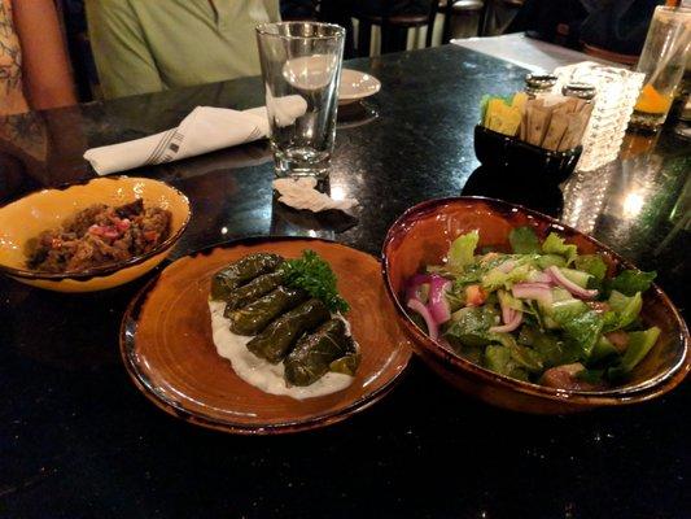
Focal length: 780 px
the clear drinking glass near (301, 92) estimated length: 146 millimeters
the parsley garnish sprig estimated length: 56 millimeters
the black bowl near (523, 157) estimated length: 98 millimeters
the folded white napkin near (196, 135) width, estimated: 45 millimeters
